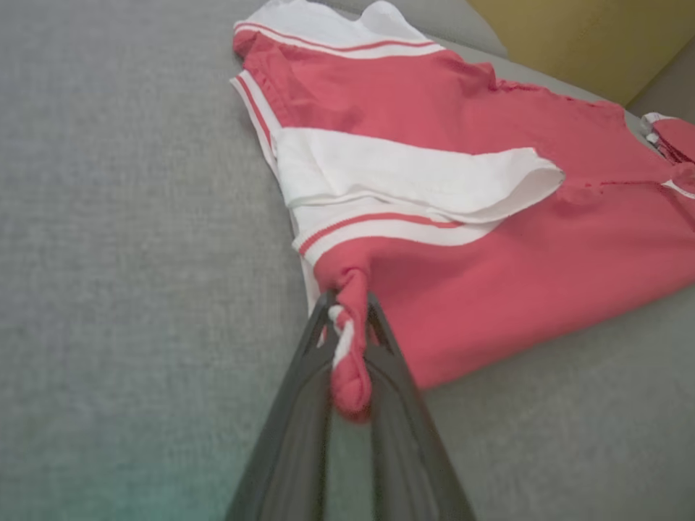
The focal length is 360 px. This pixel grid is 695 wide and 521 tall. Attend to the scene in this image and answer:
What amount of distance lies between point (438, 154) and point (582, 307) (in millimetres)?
100

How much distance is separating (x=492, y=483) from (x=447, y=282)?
74mm

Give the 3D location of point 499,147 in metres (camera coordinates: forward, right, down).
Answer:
(0.222, 0.095, -0.071)

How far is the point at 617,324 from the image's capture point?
187 millimetres

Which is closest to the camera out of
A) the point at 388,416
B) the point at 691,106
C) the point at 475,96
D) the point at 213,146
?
the point at 388,416

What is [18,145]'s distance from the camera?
12.0 cm

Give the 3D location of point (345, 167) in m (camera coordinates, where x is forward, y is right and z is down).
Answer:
(0.149, -0.001, -0.039)

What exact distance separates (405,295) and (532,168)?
88 millimetres

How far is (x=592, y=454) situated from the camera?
0.469 feet

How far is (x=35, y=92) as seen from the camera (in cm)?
13.7

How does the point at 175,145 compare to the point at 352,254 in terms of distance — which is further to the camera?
the point at 175,145

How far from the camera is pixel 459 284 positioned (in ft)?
0.459

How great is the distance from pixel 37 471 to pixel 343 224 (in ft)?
0.337

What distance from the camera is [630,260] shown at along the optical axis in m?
0.206

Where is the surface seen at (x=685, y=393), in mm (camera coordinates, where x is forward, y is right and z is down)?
(185, 188, 74)

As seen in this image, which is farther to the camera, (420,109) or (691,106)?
(691,106)

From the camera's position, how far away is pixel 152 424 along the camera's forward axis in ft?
0.302

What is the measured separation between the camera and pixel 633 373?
17.4cm

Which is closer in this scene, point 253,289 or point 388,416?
point 388,416

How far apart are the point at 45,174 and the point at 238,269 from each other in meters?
0.073

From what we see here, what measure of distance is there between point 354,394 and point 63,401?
7.7cm

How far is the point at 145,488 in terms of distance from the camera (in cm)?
8.5

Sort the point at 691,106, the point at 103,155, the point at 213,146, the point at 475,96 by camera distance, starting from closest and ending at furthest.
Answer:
the point at 103,155 < the point at 213,146 < the point at 475,96 < the point at 691,106
